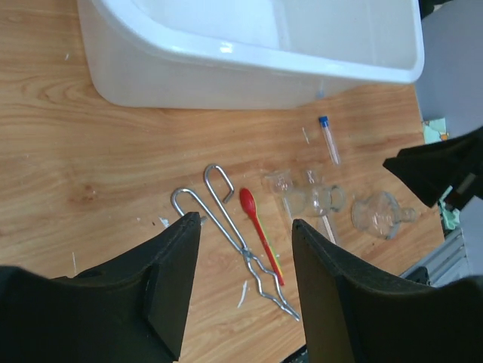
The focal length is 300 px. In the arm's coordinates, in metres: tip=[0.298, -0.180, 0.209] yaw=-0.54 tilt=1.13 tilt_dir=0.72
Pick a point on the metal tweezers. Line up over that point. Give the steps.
Metal tweezers: at (242, 249)
Spot straight below the gripper: (146, 225)
Gap right in the image ≈ 0.123 m
Gap up in the image ≈ -0.026 m
Image right, in the arm's axes = (cos(yaw), sin(yaw)) = (cos(-0.54), sin(-0.54)) = (0.858, -0.514)
Image up, in the arm's axes = (-sin(yaw), cos(yaw)) = (0.514, 0.858)
Move = gap right × image right + gap up × image up = 0.123 × (0.858, -0.514) + (-0.026) × (0.514, 0.858) = (0.092, -0.086) m
Goal = tip + move = (0.298, -0.180) + (0.092, -0.086) = (0.390, -0.266) m
Length of the move = √(0.092² + (-0.086)²) = 0.126 m
Lined up already (within 0.02 m)? 0.126 ≥ 0.02, so no
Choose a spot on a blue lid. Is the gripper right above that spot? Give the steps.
Blue lid: at (324, 120)
Spot straight below the gripper: (146, 225)
Gap right in the image ≈ 0.264 m
Gap up in the image ≈ 0.176 m
Image right, in the arm's axes = (cos(yaw), sin(yaw)) = (cos(-0.54), sin(-0.54)) = (0.858, -0.514)
Image up, in the arm's axes = (-sin(yaw), cos(yaw)) = (0.514, 0.858)
Move = gap right × image right + gap up × image up = 0.264 × (0.858, -0.514) + 0.176 × (0.514, 0.858) = (0.317, 0.015) m
Goal = tip + move = (0.298, -0.180) + (0.317, 0.015) = (0.615, -0.165) m
Length of the move = √(0.317² + 0.015²) = 0.317 m
Lined up (within 0.02 m)? 0.317 ≥ 0.02, so no
